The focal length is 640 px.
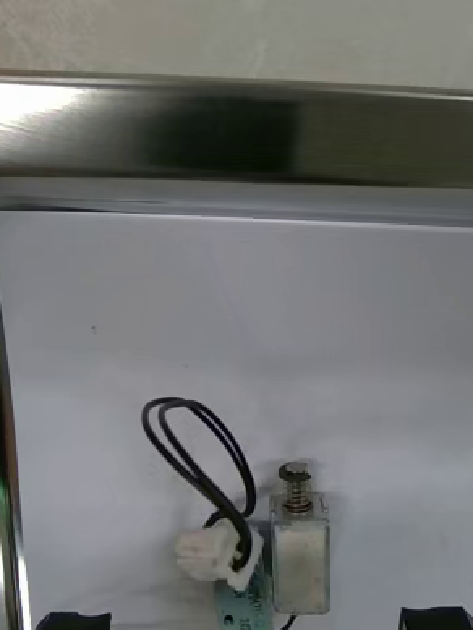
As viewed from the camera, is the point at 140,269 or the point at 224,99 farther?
the point at 140,269

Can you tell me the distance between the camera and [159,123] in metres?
0.078

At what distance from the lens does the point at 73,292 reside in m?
0.111

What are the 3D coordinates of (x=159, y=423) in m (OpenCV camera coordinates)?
(-0.014, 0.020, 0.119)

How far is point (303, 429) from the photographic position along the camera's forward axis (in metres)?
0.121

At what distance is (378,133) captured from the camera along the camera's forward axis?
0.079 m

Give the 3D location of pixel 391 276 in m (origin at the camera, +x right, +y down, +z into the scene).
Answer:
(0.028, -0.007, 0.113)

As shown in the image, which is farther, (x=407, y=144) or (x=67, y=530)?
(x=67, y=530)

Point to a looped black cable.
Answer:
[196,455]

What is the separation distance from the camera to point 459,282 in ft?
0.373

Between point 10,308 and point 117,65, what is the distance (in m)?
0.044

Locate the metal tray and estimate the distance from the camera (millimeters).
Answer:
(294, 130), 78 millimeters

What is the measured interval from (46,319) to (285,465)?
52mm

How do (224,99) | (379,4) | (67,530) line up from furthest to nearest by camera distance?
(67,530) → (379,4) → (224,99)

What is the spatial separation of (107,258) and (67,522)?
2.09 inches

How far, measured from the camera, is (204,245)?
0.361 ft

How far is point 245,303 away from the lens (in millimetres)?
113

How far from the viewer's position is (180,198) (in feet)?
0.336
